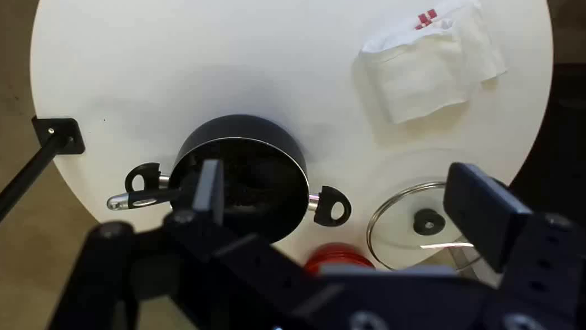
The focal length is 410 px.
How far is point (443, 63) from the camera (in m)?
0.655
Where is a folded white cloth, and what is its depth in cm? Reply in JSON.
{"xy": [426, 74], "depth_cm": 66.4}
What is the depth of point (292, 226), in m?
0.744
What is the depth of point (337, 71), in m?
0.689
